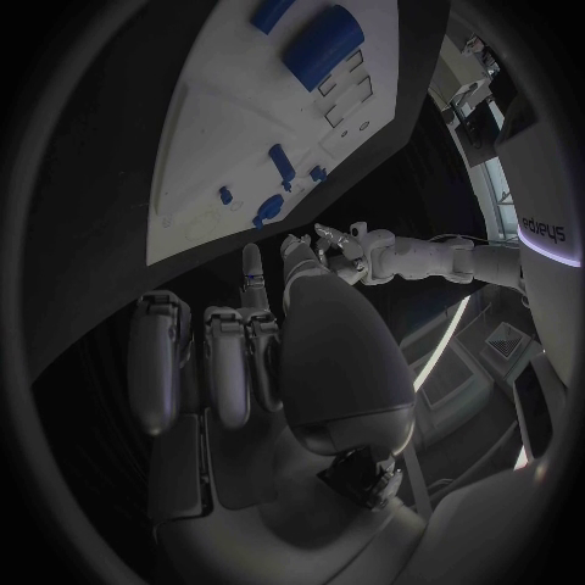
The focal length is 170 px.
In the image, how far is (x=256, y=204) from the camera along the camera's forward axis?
29.3cm

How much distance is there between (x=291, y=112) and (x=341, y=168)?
1.051ft

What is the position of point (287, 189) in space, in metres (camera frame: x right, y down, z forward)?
(-0.004, -0.154, 0.283)

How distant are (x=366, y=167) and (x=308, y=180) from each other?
0.341 m

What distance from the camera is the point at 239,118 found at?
0.341 ft

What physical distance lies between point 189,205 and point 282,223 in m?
0.416

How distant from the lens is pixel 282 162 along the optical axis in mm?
163

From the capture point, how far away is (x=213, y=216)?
230mm

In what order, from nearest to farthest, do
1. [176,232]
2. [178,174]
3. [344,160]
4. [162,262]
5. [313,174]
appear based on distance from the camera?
[178,174]
[176,232]
[162,262]
[313,174]
[344,160]

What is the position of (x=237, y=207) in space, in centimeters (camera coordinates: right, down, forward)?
(-8.8, -11.6, 25.7)

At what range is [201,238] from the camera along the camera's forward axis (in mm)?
260

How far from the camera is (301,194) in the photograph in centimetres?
39.7

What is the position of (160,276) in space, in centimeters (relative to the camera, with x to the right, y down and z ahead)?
(-24.8, -2.5, 25.7)

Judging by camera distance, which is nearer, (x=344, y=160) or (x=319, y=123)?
(x=319, y=123)

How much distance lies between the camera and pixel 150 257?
18.8cm

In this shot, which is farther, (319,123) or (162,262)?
(162,262)

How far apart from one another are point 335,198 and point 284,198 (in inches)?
17.71

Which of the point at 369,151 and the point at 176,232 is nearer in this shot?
the point at 176,232

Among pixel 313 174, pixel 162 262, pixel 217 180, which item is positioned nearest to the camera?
pixel 217 180

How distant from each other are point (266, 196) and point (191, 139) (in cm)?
20.8

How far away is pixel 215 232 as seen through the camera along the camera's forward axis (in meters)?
0.278

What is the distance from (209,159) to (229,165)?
0.029 m

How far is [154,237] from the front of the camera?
16.3cm
